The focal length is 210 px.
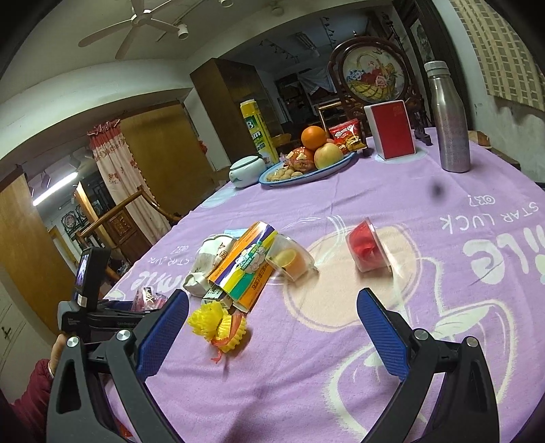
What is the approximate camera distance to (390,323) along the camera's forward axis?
0.075 meters

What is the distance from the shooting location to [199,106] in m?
2.222

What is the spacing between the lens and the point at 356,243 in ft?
0.597

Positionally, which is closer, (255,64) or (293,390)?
(293,390)

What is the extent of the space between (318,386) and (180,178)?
2.477 metres

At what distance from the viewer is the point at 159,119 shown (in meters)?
1.927

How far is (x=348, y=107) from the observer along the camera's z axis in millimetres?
503

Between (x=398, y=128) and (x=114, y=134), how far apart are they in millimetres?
2230

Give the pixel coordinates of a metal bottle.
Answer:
[450,119]

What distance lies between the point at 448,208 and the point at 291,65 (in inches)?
211.21

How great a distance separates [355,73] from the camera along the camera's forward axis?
43.6 cm

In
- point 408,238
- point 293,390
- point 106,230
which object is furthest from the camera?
point 106,230

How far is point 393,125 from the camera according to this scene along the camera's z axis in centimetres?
38.8

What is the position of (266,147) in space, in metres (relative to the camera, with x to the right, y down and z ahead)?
(-0.027, -0.308, 0.715)

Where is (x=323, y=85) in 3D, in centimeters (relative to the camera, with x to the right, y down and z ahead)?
(118.0, -350.7, 401.6)

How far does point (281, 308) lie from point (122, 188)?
6.516ft

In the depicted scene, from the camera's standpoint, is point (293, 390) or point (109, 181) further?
point (109, 181)

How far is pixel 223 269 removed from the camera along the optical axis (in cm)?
23.0
